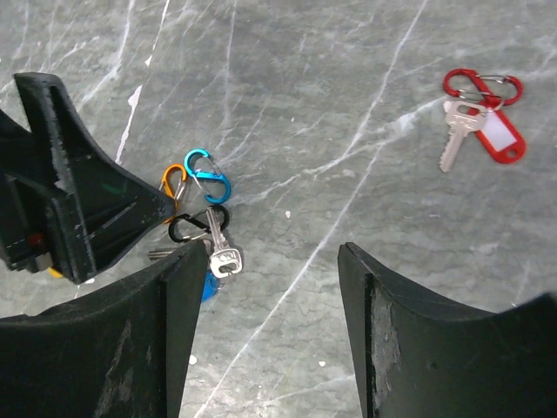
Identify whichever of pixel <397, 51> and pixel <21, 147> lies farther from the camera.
Pixel <397, 51>
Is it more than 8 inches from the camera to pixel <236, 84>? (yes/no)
Yes
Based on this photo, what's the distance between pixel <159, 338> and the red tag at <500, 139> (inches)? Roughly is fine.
Approximately 10 inches
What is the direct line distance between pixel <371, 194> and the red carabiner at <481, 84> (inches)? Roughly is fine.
Approximately 4 inches
